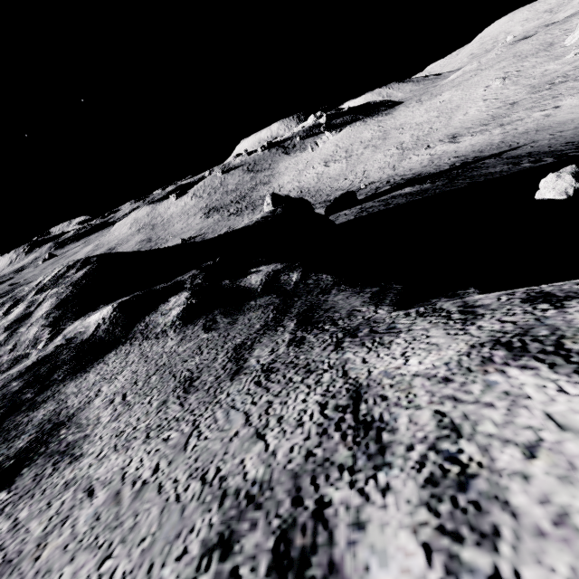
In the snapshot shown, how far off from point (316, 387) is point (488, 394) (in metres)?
0.72

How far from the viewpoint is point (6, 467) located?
183cm

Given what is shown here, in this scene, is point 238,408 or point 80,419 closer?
point 238,408

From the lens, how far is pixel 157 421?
1.72 meters

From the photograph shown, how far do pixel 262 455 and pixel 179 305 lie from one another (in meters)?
2.79

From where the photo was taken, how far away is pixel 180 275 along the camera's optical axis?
18.0ft

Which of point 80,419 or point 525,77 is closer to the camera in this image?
point 80,419

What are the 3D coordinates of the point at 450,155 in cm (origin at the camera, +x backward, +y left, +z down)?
(-2672, -1482, -1240)

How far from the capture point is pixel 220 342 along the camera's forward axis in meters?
2.47

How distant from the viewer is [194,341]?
268 cm

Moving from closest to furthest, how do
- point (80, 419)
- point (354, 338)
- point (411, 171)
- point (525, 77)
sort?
point (354, 338)
point (80, 419)
point (411, 171)
point (525, 77)

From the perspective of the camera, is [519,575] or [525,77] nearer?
[519,575]

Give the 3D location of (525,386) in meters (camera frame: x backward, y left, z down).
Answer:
(-0.97, -0.79, 0.32)

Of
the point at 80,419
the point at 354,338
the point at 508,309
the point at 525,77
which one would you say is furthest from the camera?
the point at 525,77

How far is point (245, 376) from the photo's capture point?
183 centimetres

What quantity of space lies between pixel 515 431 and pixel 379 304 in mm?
1386

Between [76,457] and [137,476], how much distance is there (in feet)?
2.14

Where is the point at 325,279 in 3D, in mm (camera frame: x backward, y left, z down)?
(-3291, -406, -118)

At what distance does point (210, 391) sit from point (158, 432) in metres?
0.35

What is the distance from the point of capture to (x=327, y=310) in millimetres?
2387

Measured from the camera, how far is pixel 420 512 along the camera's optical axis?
77 cm

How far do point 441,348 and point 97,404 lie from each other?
8.05ft

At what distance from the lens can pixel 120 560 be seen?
1.00 metres
